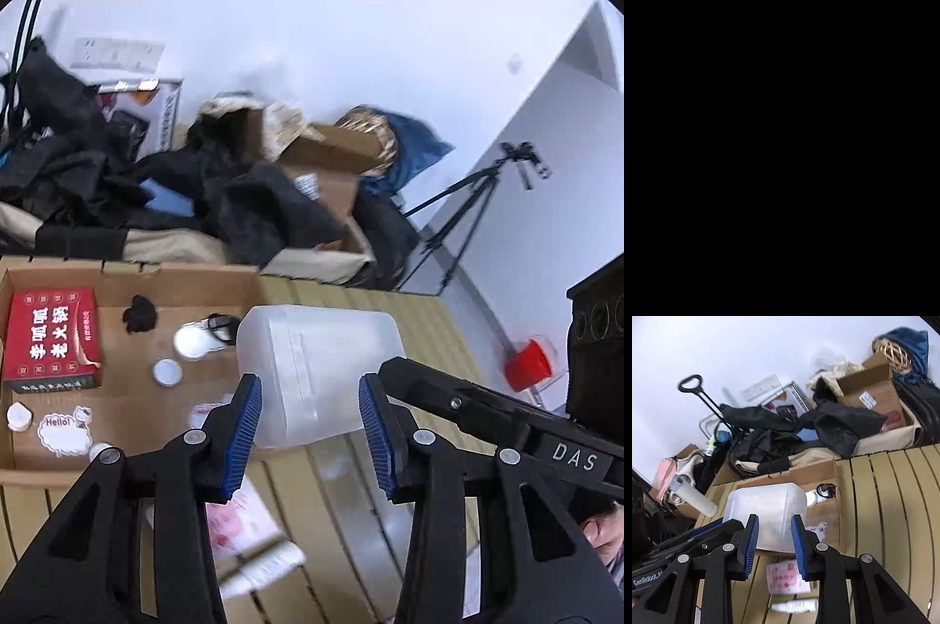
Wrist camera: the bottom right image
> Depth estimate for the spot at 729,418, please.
About 70.8 cm.
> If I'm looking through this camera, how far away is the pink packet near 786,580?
About 24.0 cm from the camera.
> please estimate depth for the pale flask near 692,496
I'd estimate 46.2 cm.
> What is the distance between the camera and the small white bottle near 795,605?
19.4 cm or so.
